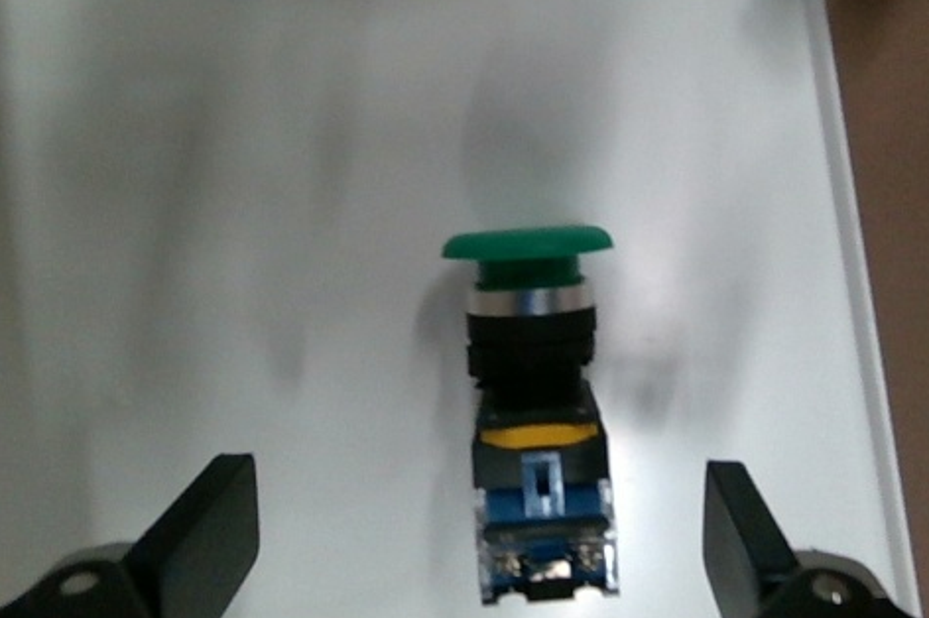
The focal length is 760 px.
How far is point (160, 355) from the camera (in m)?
0.196
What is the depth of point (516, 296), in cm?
16.4
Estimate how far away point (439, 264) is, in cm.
19.8
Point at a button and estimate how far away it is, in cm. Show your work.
Pixel: (536, 406)
Endpoints: (526, 229), (550, 600)
Size in pixels = √((550 − 526)² + (600 − 229)²) = 372 px
Real size ≈ 8.0 cm
Depth = focal length × real size / size in pixels = 760 × 8.0 / 372 = 16.3 cm
